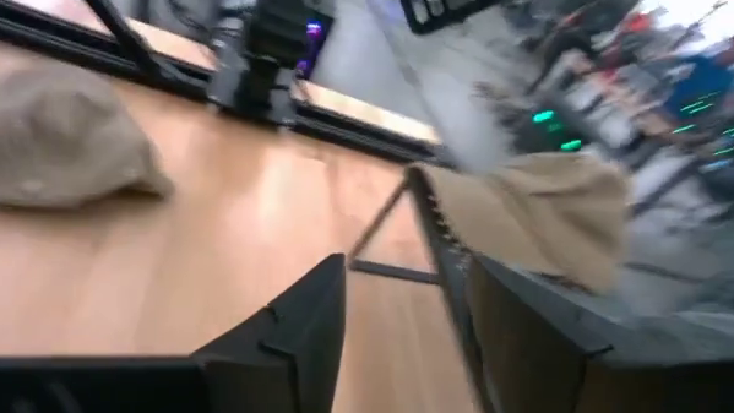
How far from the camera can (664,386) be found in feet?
0.14

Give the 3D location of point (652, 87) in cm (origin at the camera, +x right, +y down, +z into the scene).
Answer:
(232.5, -96.8, 320.5)

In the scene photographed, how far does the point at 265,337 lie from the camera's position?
0.06m

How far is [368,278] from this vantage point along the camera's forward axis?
0.48m

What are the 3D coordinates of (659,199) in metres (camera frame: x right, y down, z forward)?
(2.525, -0.063, 3.383)

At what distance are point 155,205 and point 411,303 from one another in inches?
12.12

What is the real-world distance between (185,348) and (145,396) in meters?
0.33

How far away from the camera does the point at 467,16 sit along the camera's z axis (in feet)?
0.79

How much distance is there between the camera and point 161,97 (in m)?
0.54

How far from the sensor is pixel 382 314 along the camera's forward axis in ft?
1.46

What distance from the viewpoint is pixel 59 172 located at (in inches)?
13.64

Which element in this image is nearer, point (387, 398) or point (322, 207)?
point (387, 398)

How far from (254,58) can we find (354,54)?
3.13m

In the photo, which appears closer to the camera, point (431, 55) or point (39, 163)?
point (39, 163)

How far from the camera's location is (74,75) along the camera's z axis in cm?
40.0

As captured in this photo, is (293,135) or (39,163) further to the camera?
(293,135)

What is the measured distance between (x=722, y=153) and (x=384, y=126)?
3.61m

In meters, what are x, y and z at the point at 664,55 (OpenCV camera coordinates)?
(2.405, -1.217, 3.181)

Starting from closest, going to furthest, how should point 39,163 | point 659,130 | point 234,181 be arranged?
point 39,163 < point 234,181 < point 659,130

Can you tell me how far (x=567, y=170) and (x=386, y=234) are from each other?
246 millimetres

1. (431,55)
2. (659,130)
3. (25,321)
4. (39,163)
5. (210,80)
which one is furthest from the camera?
(431,55)

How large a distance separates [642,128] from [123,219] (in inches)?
151.73

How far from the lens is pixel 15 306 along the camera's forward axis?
0.949 ft
